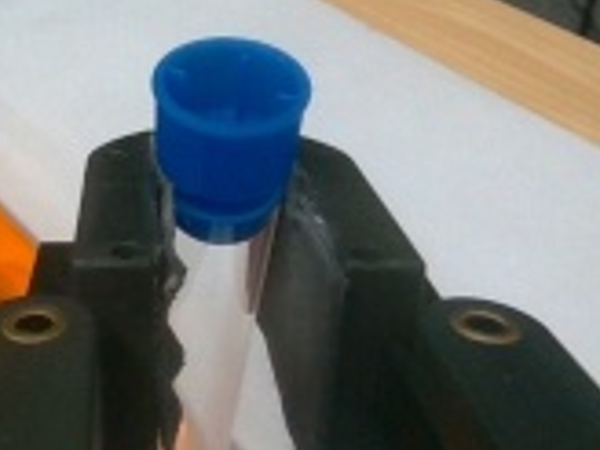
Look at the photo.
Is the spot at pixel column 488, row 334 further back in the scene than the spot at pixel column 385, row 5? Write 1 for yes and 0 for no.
0
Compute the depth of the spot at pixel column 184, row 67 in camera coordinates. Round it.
0.07 m
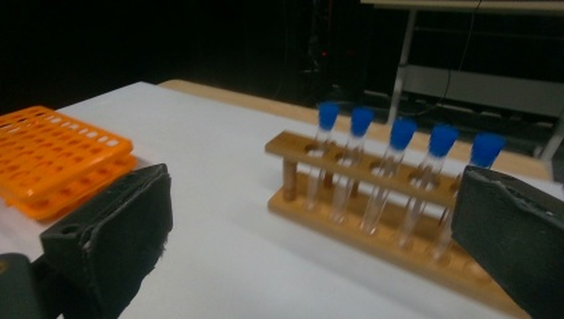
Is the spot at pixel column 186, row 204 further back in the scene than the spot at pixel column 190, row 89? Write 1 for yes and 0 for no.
0
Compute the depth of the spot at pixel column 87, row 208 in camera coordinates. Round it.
0.06 m
